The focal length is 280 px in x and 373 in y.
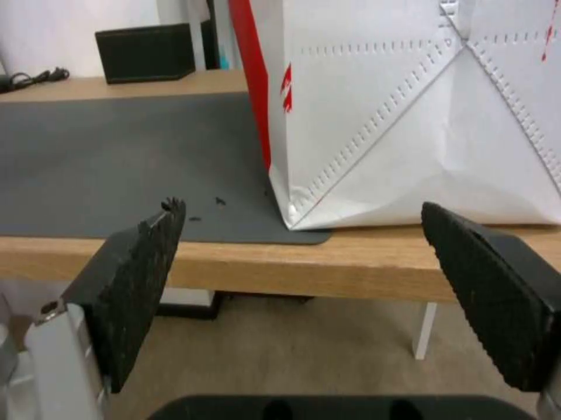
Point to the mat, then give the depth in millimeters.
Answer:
[117,157], 369 millimeters

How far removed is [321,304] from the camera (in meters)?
1.218

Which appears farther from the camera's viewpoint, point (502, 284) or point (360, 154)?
point (360, 154)

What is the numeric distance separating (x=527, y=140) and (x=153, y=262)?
240mm

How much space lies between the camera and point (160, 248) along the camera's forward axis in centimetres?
10.3

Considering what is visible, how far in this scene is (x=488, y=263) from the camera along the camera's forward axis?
8.6 centimetres

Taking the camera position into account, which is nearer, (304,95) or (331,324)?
(304,95)

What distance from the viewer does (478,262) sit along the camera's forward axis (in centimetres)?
9.0

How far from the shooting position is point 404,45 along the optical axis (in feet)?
0.597

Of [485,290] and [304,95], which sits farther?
[304,95]

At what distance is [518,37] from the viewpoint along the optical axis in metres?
0.173

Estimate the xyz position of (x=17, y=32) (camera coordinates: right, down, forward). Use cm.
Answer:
(-79.5, -40.4, 84.7)

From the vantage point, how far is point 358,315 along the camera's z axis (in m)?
1.171

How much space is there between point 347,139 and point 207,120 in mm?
312

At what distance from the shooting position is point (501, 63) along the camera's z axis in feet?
0.587

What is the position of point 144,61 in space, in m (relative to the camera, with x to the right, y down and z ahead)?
(-0.349, -0.286, 0.716)

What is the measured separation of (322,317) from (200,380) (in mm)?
503

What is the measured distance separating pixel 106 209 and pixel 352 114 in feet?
0.796
